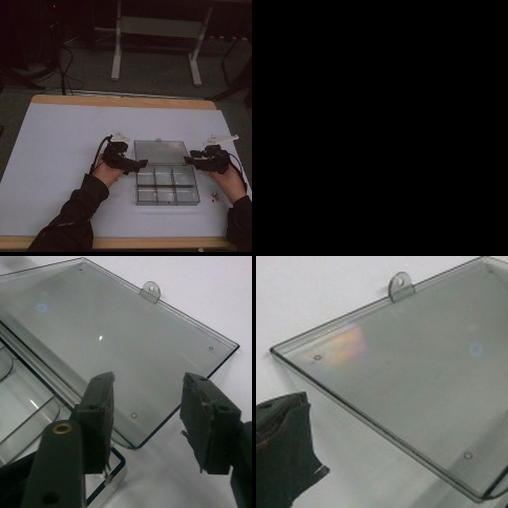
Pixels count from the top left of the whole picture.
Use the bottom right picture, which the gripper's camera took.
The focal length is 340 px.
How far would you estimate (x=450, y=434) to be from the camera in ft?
0.545

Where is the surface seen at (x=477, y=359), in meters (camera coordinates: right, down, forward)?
(0.058, -0.014, 0.202)

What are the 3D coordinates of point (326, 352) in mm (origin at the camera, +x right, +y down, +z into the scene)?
(-28, -15, 187)

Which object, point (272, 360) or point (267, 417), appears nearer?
point (267, 417)

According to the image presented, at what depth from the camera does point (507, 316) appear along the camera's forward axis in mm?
233

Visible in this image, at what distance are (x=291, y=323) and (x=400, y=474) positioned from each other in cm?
10.2

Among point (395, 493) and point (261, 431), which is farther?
point (395, 493)

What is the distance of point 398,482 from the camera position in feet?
0.485

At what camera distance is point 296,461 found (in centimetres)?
8.4

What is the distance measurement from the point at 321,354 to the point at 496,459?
10.4cm

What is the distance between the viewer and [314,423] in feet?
0.526

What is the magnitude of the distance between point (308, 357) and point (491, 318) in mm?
124

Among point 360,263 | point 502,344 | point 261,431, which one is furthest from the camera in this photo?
point 360,263

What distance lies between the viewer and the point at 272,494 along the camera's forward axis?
7.4cm

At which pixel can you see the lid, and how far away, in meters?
(456, 356), 0.200 meters

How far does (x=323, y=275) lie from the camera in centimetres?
22.5

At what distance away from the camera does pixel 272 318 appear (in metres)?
0.196

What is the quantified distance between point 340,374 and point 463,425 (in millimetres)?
67
